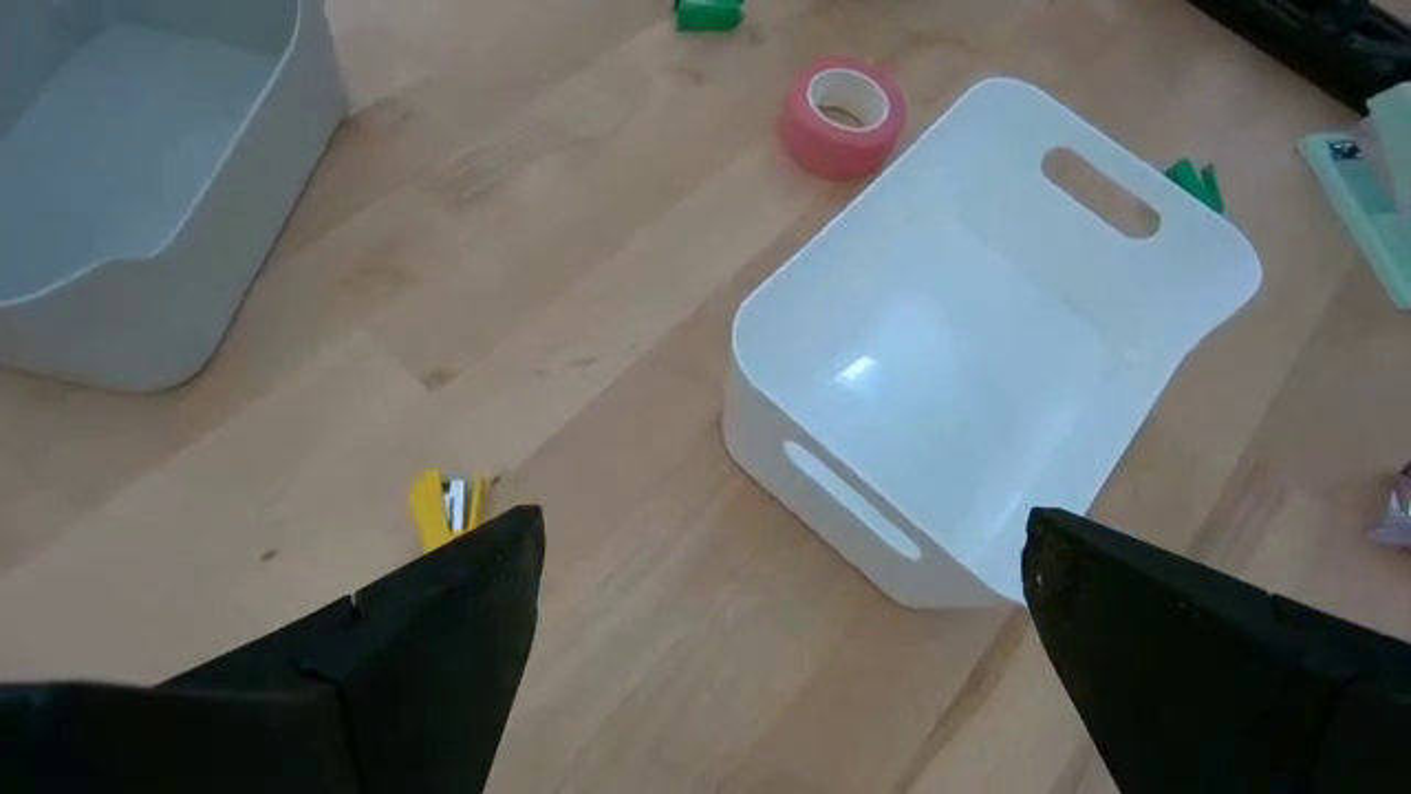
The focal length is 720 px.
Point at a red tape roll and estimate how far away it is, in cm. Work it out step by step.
Position in the image: (841, 146)
Endpoints: (823, 177), (862, 62)
Size in the image = √((862 − 823)² + (177 − 62)²) = 121 px
Actual size ≈ 6.5 cm
Distance = focal length × actual size / size in the image = 720 × 6.5 / 121 = 38.7 cm
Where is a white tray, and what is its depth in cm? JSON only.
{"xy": [966, 338], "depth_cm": 34.1}
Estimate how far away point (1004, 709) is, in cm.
27.7
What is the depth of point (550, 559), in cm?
27.4
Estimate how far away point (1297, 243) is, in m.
0.403
